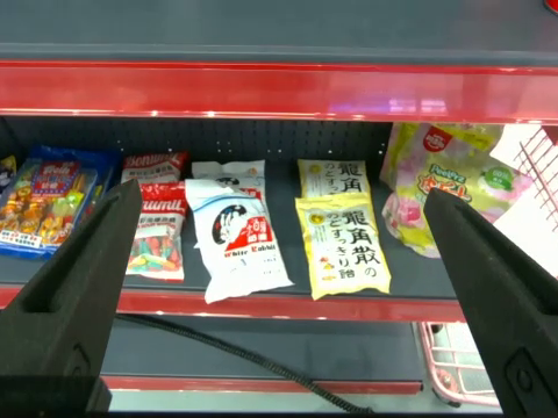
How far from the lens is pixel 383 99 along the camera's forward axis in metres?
0.257

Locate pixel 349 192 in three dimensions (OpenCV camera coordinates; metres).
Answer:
(0.112, -0.026, 0.623)

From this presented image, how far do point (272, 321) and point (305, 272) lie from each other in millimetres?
330

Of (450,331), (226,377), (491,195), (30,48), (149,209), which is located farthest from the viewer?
(450,331)

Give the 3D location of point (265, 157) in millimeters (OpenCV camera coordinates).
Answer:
(-24, -89, 671)

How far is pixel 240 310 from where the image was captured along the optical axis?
532mm

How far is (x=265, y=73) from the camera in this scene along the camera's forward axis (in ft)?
0.814

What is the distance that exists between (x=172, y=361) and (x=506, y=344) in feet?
2.563

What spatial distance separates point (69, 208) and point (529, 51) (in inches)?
22.77

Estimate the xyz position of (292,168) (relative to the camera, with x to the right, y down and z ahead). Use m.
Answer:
(0.022, -0.068, 0.667)

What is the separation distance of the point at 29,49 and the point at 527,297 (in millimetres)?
297

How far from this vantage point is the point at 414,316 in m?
0.557

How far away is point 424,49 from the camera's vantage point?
0.808 feet

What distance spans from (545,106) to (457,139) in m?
0.253

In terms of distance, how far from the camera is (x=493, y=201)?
0.483 meters

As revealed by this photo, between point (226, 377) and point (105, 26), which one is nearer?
point (105, 26)

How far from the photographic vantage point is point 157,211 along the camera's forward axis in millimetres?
568

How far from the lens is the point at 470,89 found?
0.256 m

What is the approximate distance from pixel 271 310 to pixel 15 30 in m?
0.418

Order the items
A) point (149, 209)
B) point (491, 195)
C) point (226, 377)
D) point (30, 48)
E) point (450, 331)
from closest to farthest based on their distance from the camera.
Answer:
point (30, 48) < point (491, 195) < point (149, 209) < point (226, 377) < point (450, 331)

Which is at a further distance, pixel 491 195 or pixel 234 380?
pixel 234 380

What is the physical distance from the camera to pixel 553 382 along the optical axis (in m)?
0.077

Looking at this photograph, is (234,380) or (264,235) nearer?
(264,235)
